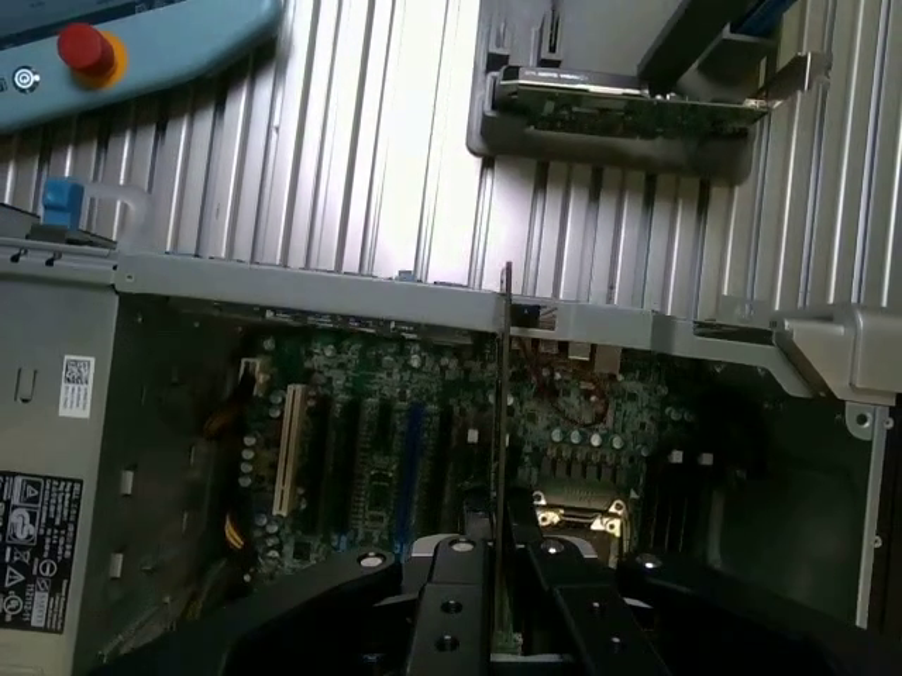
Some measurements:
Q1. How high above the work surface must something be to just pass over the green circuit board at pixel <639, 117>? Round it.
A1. 8 cm.

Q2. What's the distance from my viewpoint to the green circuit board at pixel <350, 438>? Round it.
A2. 38 cm.

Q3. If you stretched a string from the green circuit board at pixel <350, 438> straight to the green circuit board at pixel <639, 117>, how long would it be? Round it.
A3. 28 cm.

